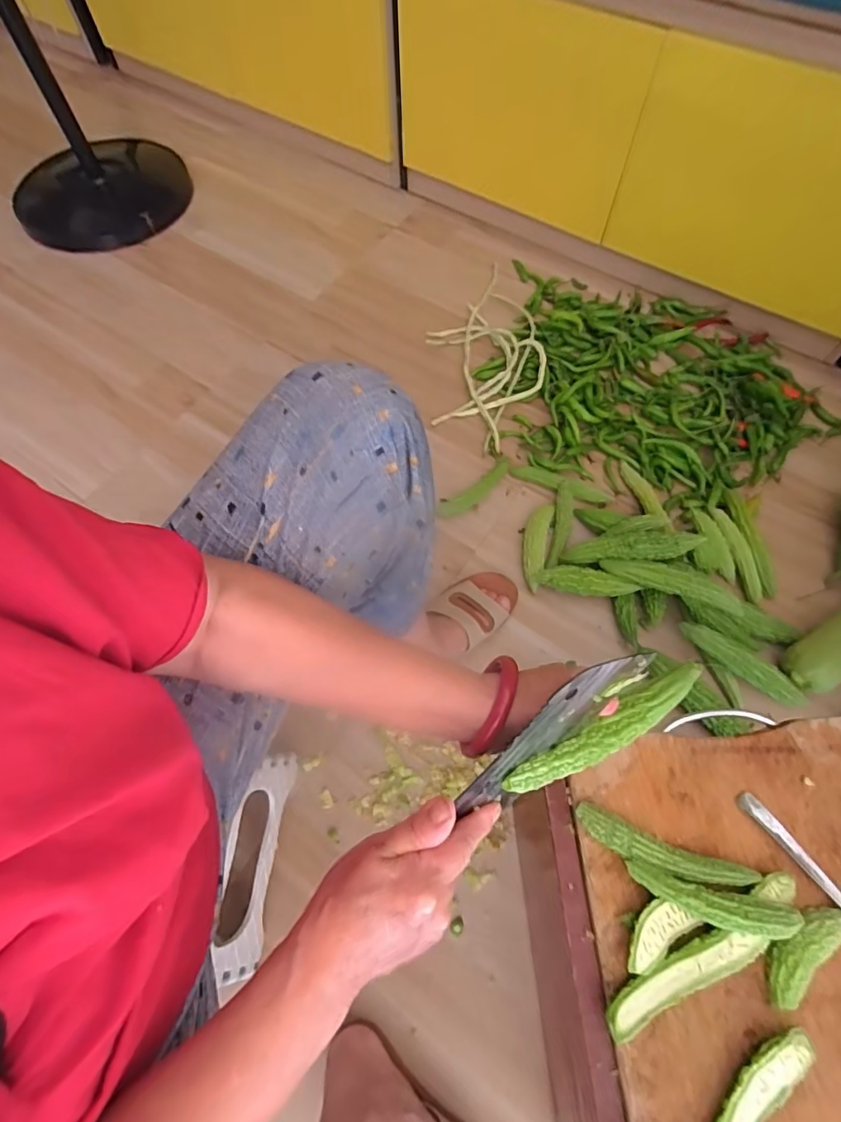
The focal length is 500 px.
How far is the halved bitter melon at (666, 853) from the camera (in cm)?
42.3
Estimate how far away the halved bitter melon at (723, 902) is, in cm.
40.4
